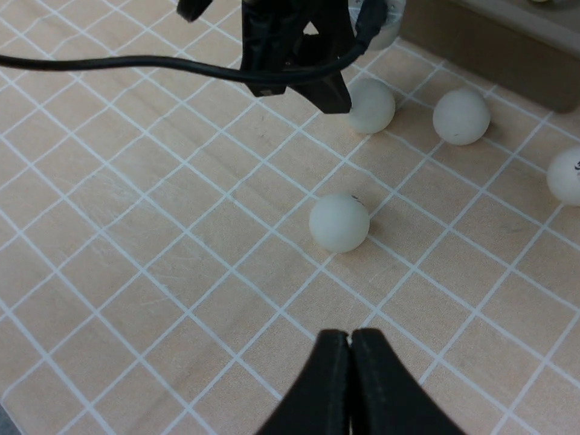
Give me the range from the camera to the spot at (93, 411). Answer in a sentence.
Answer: The spot at (93, 411) sits about 34.3 centimetres away.
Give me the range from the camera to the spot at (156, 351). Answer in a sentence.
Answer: The spot at (156, 351) sits about 35.6 centimetres away.
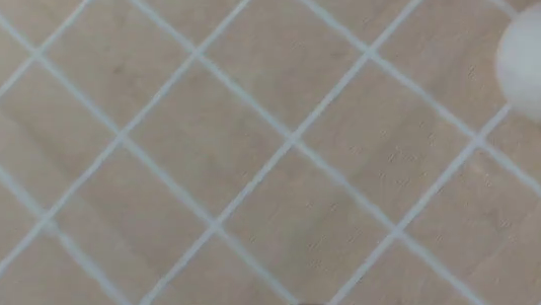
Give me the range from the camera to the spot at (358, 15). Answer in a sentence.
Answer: The spot at (358, 15) sits about 32.4 centimetres away.
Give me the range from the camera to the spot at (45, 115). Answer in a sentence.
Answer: The spot at (45, 115) sits about 33.4 centimetres away.
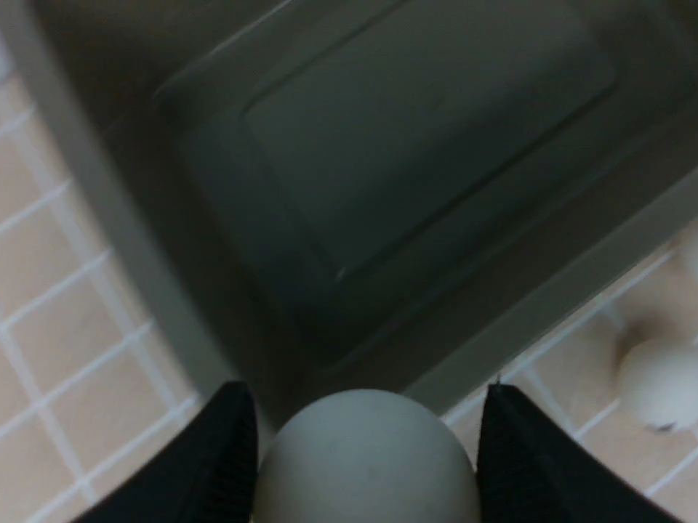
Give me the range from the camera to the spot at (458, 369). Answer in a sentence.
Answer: The spot at (458, 369) sits about 21.4 centimetres away.
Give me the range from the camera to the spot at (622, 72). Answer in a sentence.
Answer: The spot at (622, 72) sits about 32.1 centimetres away.
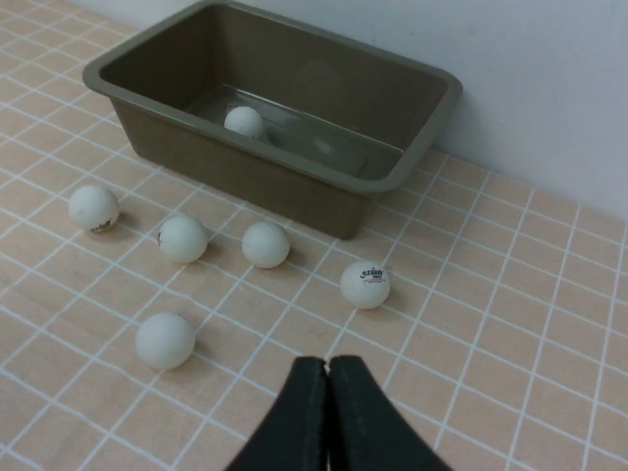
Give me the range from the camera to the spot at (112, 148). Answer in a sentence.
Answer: The spot at (112, 148) sits about 59.7 centimetres away.
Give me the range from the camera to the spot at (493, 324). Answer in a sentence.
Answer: The spot at (493, 324) sits about 48.6 centimetres away.
